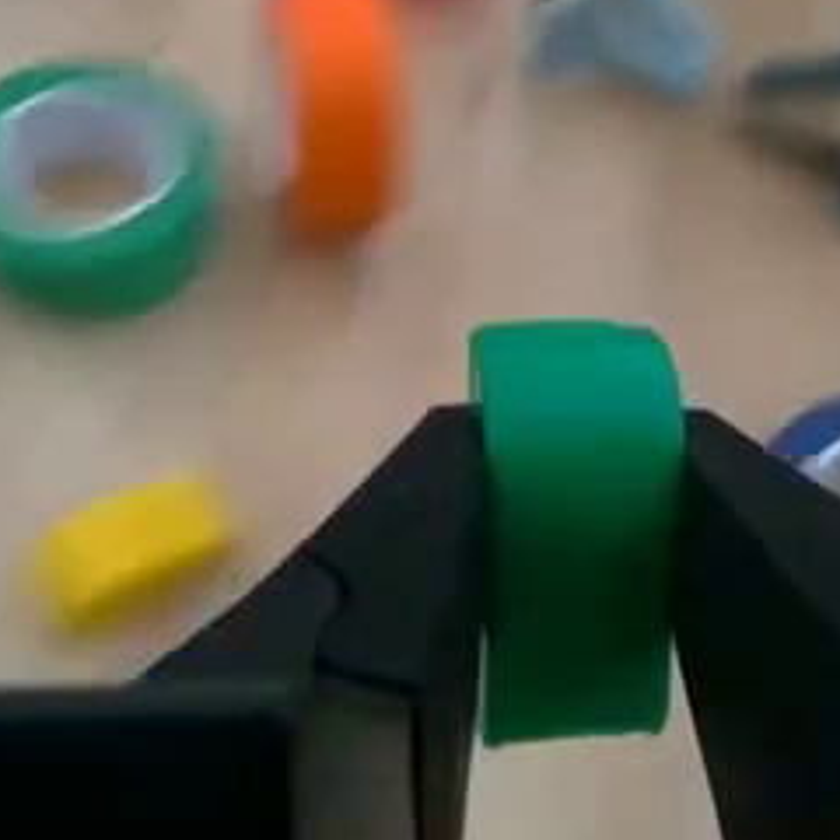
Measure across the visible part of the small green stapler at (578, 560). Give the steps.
True size ≈ 3.6 cm
Edges: (574, 319), (582, 735)
Size in the image = √((582 - 574)² + (735 - 319)²) = 416 px
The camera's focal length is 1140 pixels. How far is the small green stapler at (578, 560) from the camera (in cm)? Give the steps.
Distance = focal length × true size / size in the image = 1140 × 3.6 / 416 = 9.9 cm
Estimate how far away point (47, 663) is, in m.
0.224
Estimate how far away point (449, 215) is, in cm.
30.0
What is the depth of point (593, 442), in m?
0.093
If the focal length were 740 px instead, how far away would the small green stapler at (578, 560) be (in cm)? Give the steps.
Distance = focal length × true size / size in the image = 740 × 3.6 / 416 = 6.4 cm
